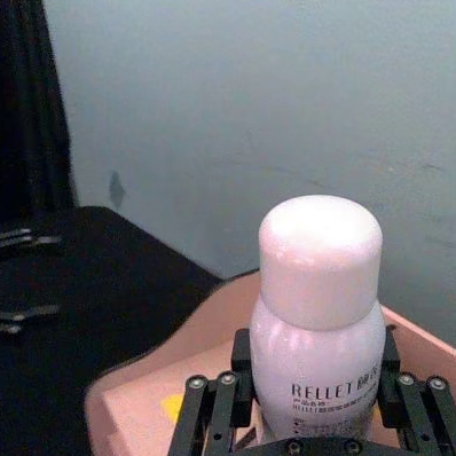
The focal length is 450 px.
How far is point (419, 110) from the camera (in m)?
0.355
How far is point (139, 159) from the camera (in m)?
0.732
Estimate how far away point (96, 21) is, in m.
0.725
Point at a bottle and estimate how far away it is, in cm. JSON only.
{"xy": [316, 328], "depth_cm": 11.4}
